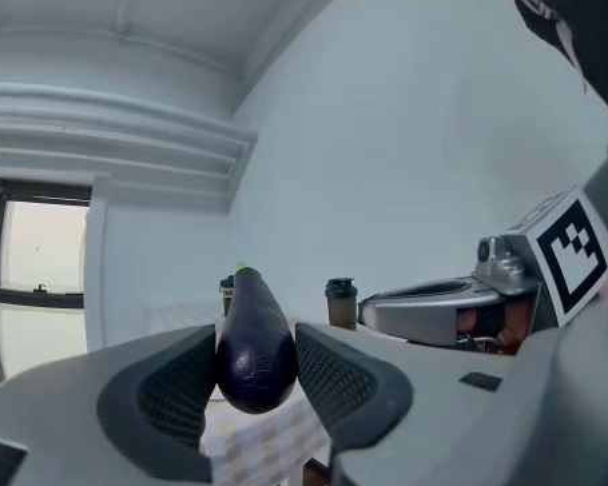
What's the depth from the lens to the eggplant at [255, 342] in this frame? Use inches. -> That's 3.9 in.
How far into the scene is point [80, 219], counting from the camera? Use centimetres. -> Roughly 92.4 cm from the viewpoint.
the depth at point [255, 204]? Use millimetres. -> Approximately 1236 mm.
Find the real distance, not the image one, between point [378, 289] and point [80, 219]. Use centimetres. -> It's about 191.9 cm.
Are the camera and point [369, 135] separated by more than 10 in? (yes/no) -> Yes.
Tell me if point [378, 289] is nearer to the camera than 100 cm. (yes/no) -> Yes.
